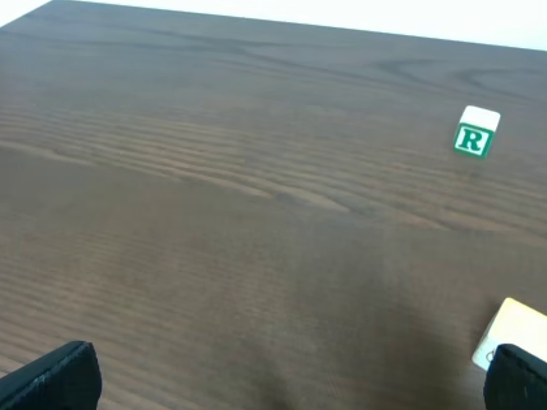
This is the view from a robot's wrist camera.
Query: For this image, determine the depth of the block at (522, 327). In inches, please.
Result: 8.7
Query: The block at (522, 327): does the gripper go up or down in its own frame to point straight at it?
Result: down
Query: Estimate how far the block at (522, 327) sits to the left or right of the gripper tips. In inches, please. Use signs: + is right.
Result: +4.8
